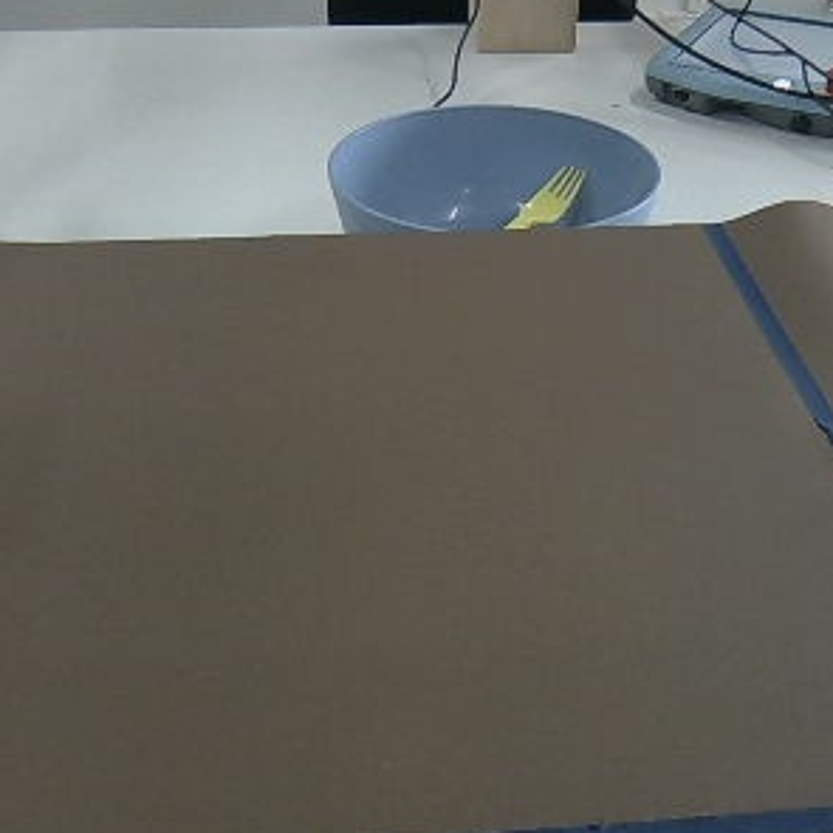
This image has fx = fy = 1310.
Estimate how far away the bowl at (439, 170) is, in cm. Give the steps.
Physical size ≈ 19.6 cm
Edge pixels: (328, 168), (659, 168)
Size in the image = 659 - 328 = 331 px
Distance from the camera = focal length * physical size / size in the image = 1310 * 19.6 / 331 = 77.6 cm
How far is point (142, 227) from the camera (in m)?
0.92
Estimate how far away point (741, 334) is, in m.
0.61
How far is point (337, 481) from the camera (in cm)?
50.7
